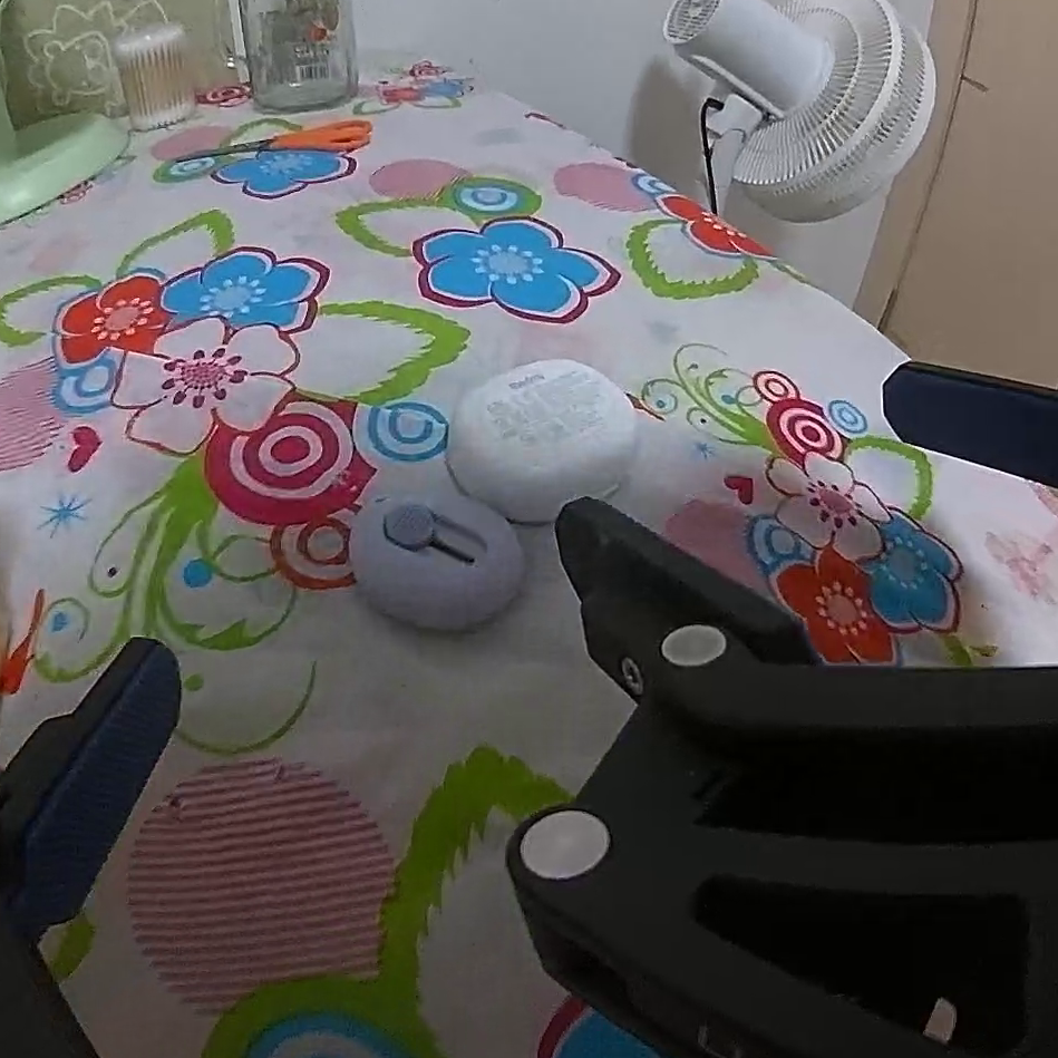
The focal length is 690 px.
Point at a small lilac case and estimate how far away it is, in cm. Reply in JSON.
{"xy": [437, 563], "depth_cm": 16.2}
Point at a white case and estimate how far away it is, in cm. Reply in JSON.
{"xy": [541, 444], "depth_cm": 17.4}
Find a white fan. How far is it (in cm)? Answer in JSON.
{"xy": [825, 106], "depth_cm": 52.1}
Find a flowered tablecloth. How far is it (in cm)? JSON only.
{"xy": [256, 847], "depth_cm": 12.3}
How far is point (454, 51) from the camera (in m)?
0.58
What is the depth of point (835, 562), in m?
0.17
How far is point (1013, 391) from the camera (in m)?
0.10
